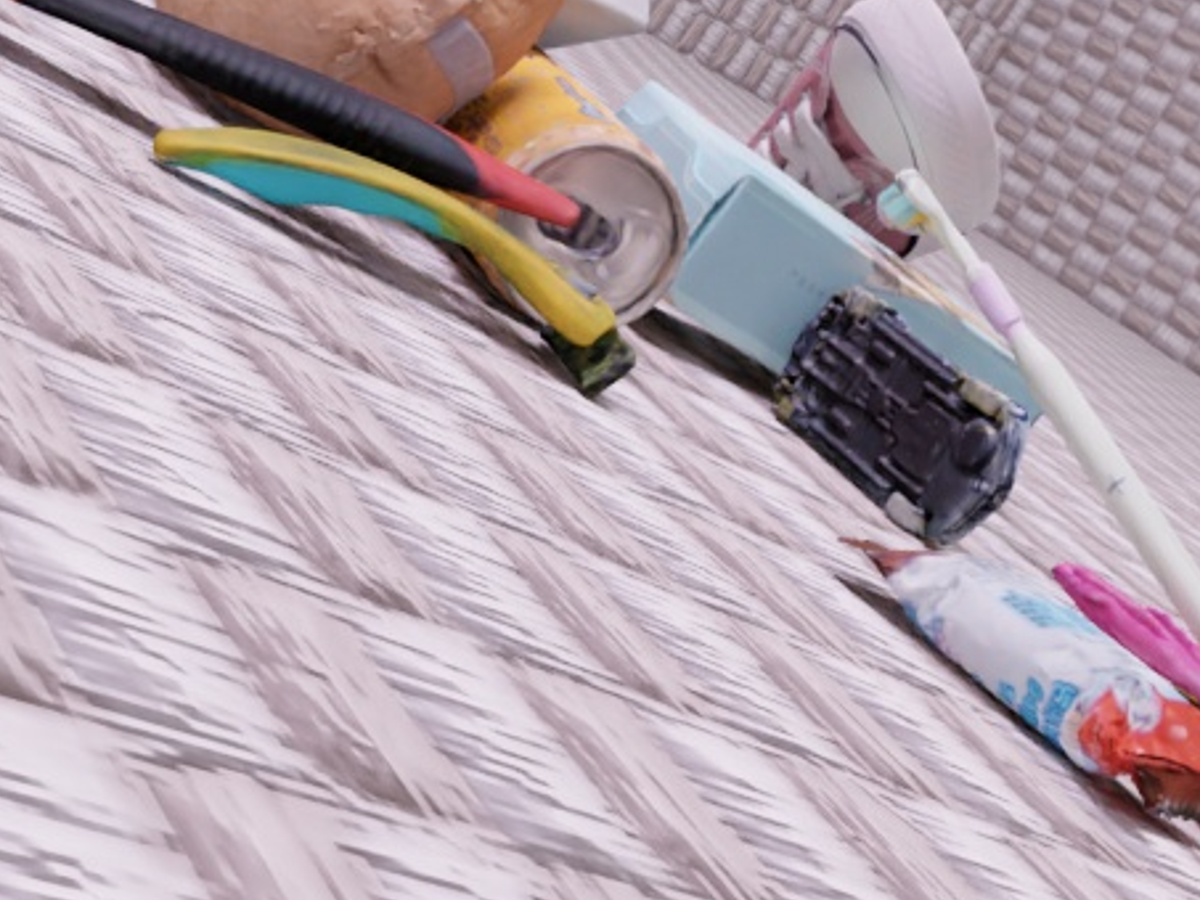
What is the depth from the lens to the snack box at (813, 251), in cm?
81.8
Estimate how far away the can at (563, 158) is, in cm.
72.3
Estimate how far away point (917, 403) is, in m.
0.71
